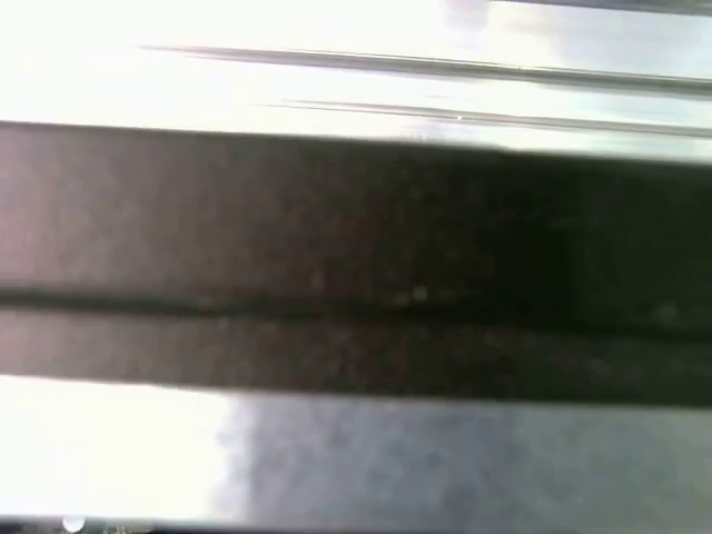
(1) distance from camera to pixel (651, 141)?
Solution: The camera is 19.8 cm from pixel (651, 141).
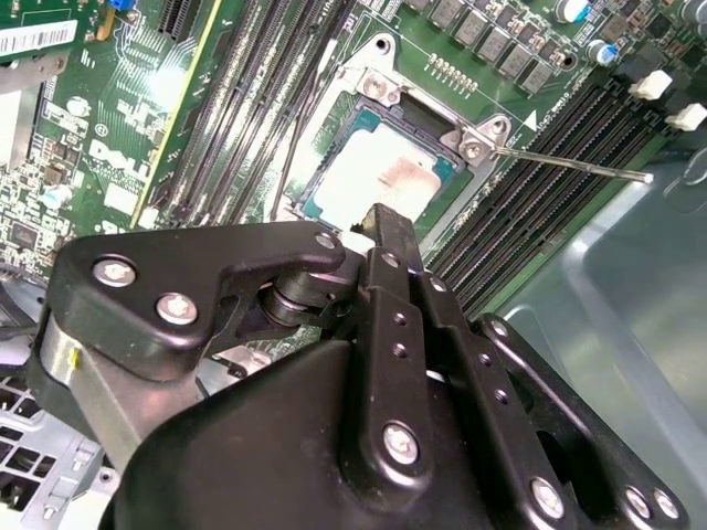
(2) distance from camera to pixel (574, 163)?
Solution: The camera is 13.4 cm from pixel (574, 163).
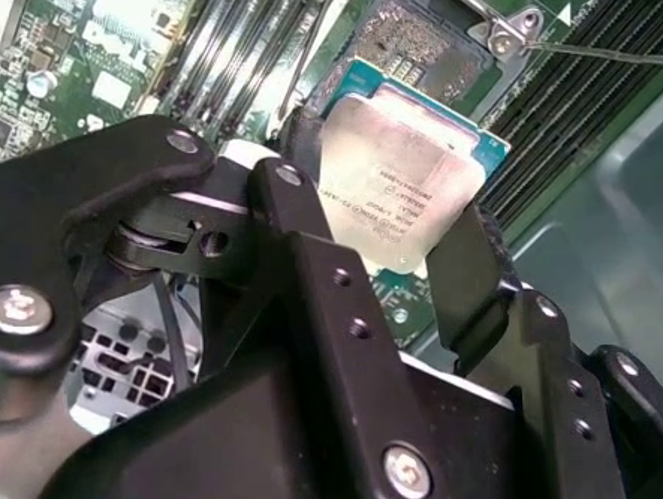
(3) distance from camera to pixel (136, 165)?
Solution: The camera is 9.7 cm from pixel (136, 165).
